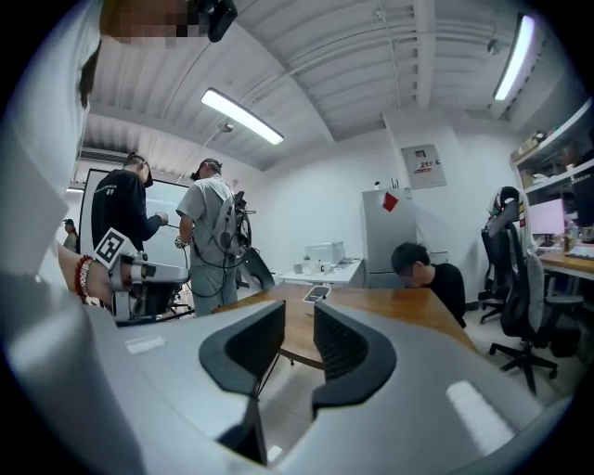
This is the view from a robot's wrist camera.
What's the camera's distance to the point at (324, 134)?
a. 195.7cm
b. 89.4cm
a
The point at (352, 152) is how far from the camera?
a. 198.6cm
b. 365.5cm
a
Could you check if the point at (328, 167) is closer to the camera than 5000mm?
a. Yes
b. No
a
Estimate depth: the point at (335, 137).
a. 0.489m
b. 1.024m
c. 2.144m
c
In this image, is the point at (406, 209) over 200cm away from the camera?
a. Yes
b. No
b
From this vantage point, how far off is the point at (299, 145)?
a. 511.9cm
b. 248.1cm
b
